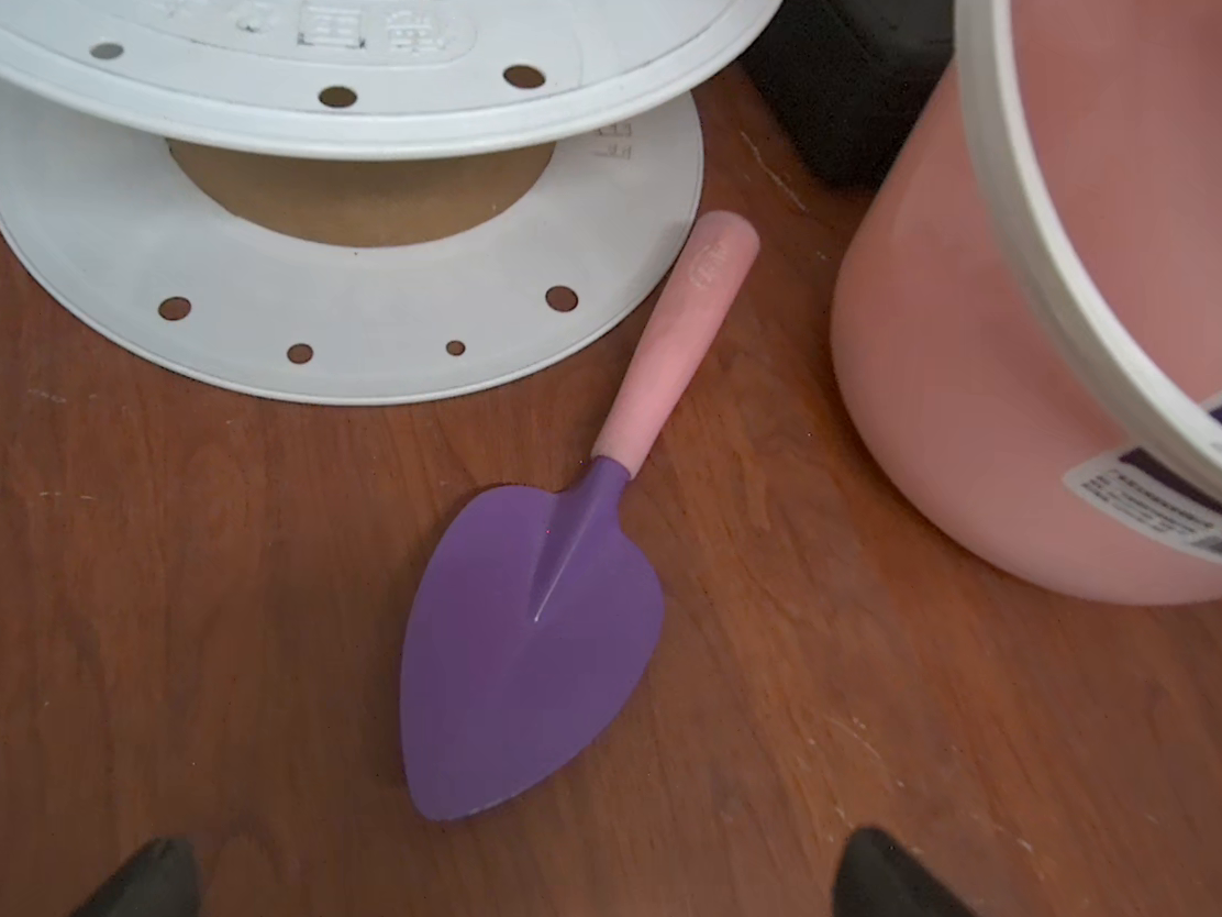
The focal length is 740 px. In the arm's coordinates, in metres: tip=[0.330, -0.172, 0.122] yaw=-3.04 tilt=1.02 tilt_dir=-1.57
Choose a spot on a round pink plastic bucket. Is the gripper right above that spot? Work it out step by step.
Round pink plastic bucket: pixel (1081, 274)
Spot straight below the gripper: (457, 886)
Error right in the picture ≈ 0.113 m
Error up in the picture ≈ 0.097 m
Picture right, in the arm's axes = (cos(yaw), sin(yaw)) = (cos(-3.04), sin(-3.04)) = (-0.995, -0.101)
Picture up, in the arm's axes = (-sin(yaw), cos(yaw)) = (0.101, -0.995)
Move = error right × picture right + error up × picture up = 0.113 × (-0.995, -0.101) + 0.097 × (0.101, -0.995) = (-0.103, -0.108) m
Goal = tip + move = (0.330, -0.172) + (-0.103, -0.108) = (0.227, -0.280) m
Length of the move = √((-0.103)² + (-0.108)²) = 0.149 m
Lined up (within 0.02 m)? 0.149 ≥ 0.02, so no
